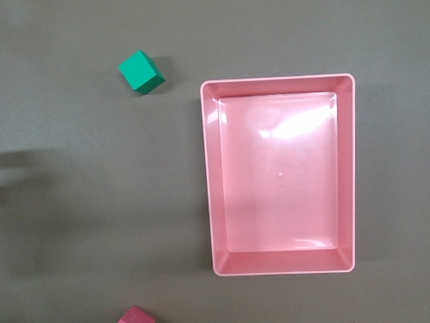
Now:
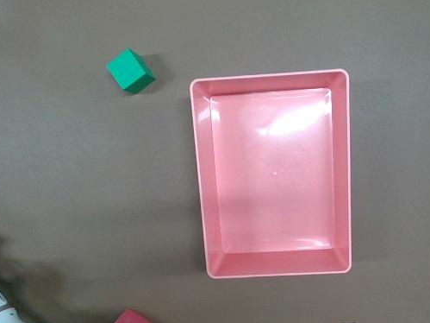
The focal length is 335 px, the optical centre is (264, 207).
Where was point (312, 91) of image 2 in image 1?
[318, 94]
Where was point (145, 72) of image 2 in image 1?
[155, 73]
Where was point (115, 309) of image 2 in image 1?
[120, 306]
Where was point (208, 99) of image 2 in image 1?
[217, 101]
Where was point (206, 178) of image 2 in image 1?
[214, 178]
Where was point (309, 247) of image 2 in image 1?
[313, 247]
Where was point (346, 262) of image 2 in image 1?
[350, 261]
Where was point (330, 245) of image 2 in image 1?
[333, 245]
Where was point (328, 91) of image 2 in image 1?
[334, 94]
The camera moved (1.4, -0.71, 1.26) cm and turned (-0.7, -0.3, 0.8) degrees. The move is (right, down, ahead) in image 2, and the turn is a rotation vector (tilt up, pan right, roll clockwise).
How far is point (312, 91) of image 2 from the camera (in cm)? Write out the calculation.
Match in image 1: (318, 94)
Lens distortion: small
With the camera's turn undone = (318, 94) rotated by (0.7, 0.3, -0.8) degrees = (318, 89)
Shift in x = 318 - 312 = 6 px, too small to triangulate
Depth ≈ 59.3 cm
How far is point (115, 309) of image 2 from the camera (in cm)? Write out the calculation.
Match in image 1: (120, 306)
Lens distortion: small
With the camera's turn undone = (120, 306) rotated by (0.7, 0.3, -0.8) degrees = (124, 303)
Shift in x = 124 - 115 = 9 px, too small to triangulate
Depth ≈ 69.1 cm
